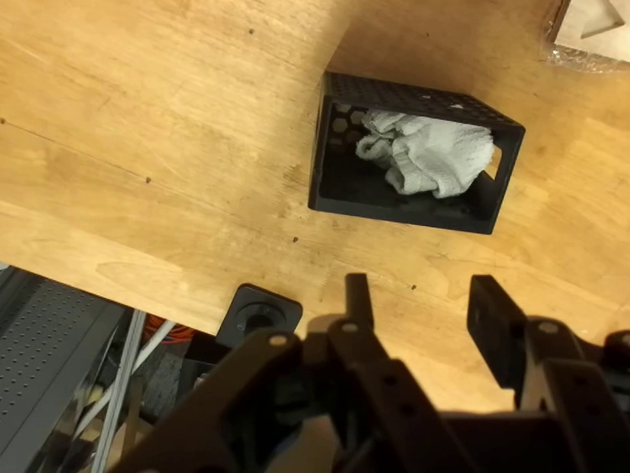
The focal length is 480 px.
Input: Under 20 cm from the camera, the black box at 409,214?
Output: nope
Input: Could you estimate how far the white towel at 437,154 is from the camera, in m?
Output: I'd estimate 0.361 m.
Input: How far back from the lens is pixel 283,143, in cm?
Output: I'd say 45.2 cm.
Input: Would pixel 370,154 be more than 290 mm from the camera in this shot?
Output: yep
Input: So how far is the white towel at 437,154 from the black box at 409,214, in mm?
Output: Just about 53 mm.
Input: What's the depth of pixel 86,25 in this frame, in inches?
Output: About 16.2 in from the camera.
